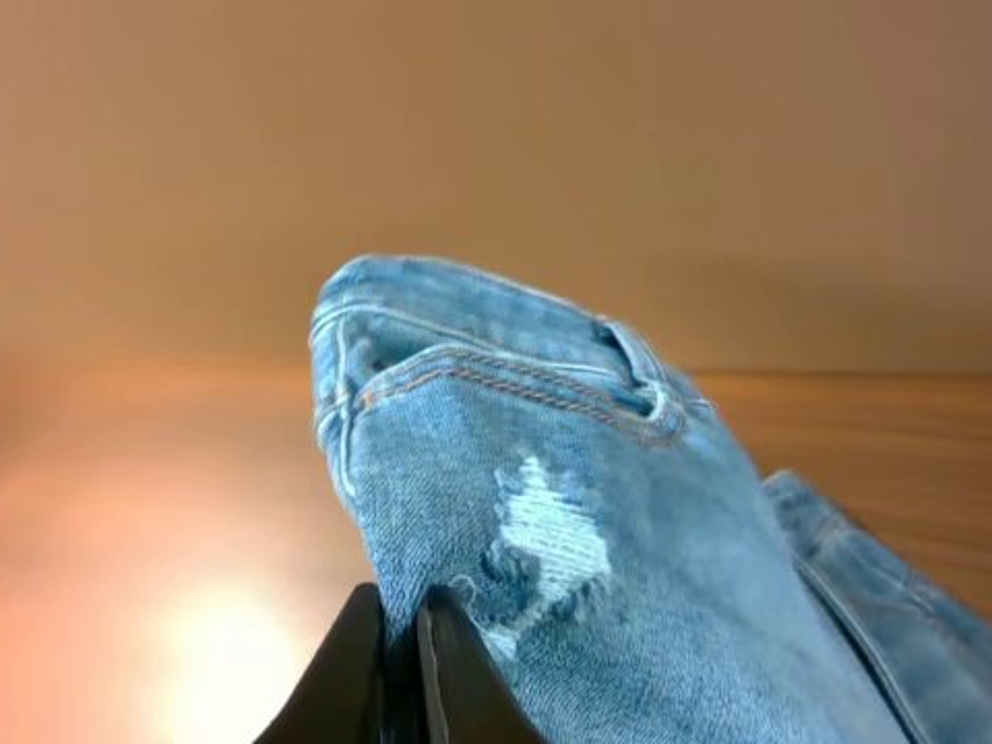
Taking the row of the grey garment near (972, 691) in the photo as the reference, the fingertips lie above it.
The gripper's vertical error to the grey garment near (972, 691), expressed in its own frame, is 7 inches down.
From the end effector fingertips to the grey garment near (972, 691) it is 13 inches.
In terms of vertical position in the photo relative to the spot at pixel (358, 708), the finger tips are further up.
